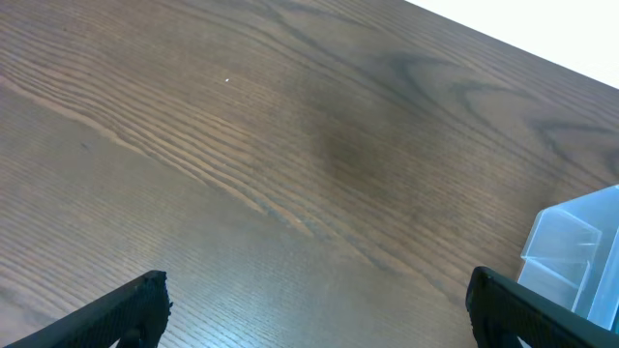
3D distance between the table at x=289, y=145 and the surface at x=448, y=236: 21.4 cm
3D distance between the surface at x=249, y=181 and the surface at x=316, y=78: 15.8 cm
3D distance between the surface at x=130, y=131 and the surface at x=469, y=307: 39.4 cm
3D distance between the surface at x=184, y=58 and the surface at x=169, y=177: 15.7 cm
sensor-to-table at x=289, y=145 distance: 37.9 cm
